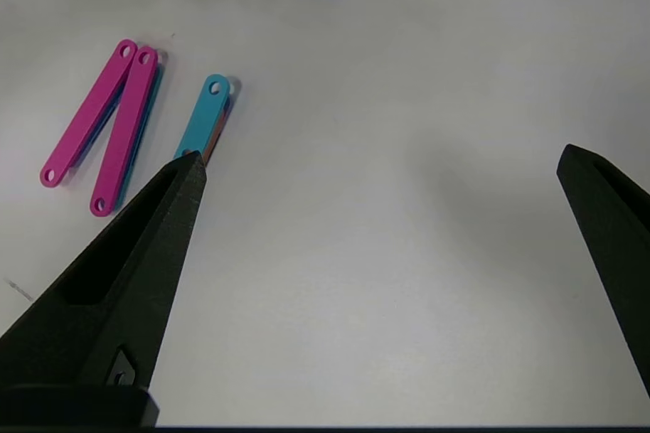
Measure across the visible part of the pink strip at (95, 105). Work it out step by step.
Real span ≈ 13.0 cm
Endpoints: (46, 186), (134, 43)
Span in the image = sqrt((134 - 46)^2 + (186 - 43)^2) = 168 px
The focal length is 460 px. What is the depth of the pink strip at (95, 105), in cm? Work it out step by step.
Depth = focal length * real span / span in the image = 460 * 13.0 / 168 = 35.6 cm
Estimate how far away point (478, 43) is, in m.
0.280
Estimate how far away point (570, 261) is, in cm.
24.5
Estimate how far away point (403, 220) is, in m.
0.275
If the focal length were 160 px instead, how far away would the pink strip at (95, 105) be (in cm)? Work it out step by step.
Depth = focal length * real span / span in the image = 160 * 13.0 / 168 = 12.4 cm
